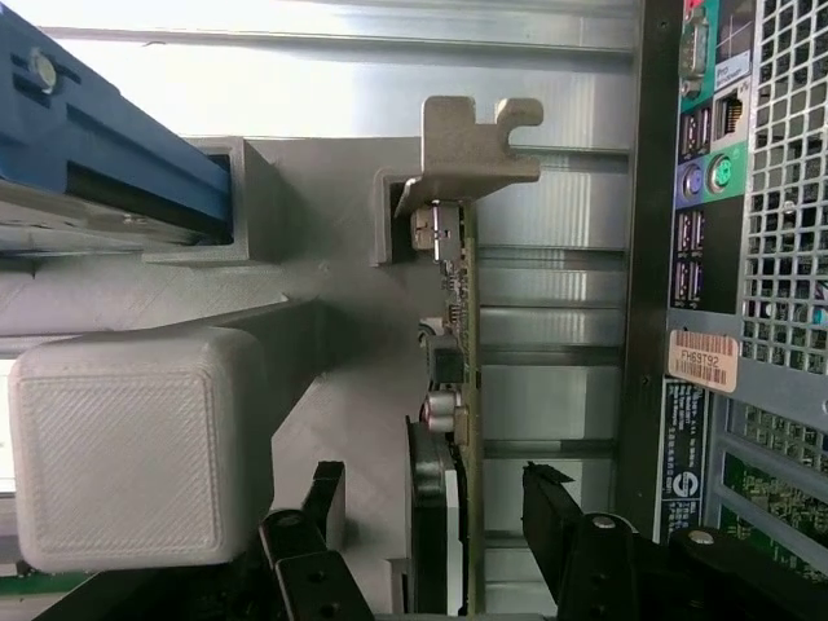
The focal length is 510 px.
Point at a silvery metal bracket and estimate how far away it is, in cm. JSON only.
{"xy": [470, 162], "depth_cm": 8.1}
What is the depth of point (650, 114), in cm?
18.8
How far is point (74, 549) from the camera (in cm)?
6.1
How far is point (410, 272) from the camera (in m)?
0.20
